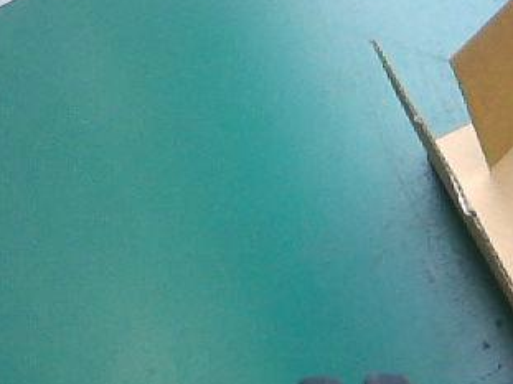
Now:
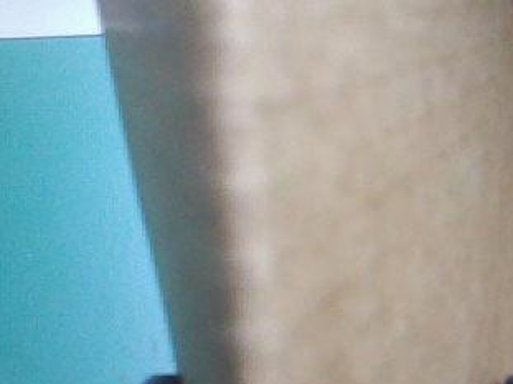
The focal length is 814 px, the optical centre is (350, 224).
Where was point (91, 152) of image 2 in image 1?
out of view
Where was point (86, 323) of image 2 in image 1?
hidden
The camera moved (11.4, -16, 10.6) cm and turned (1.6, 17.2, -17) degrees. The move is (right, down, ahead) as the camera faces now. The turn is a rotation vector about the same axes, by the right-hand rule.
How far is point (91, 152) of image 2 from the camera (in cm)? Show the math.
In image 1: out of view, so can't triangulate
Depth by eye: about 48.3 cm
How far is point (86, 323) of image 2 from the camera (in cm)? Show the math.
In image 1: hidden, so can't triangulate
Depth by eye: about 42.1 cm
